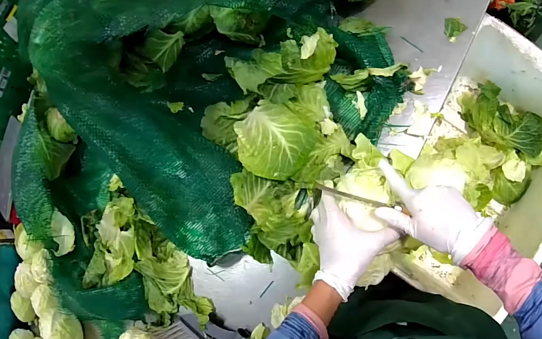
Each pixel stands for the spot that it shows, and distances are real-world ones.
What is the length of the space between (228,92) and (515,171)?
0.804m

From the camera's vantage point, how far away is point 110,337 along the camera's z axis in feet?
2.284

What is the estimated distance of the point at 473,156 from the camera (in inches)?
31.67

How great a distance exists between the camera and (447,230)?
1.085 feet

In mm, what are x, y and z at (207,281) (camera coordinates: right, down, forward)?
(-135, 216, 624)

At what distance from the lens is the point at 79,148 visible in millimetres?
817

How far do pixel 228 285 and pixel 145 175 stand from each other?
10.20 inches

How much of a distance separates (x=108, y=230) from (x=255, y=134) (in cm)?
41.1

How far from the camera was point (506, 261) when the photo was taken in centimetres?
27.6

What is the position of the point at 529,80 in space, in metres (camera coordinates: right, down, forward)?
(0.677, -0.279, 0.665)

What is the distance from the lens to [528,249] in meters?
0.546

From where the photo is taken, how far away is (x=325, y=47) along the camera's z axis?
1.714 feet

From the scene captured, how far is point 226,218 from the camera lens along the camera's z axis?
1.894 feet

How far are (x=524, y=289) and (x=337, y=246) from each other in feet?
0.757

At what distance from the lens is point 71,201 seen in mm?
785

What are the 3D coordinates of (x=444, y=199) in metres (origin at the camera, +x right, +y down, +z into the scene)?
(0.200, 0.032, 0.342)

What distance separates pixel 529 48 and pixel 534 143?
1.163ft
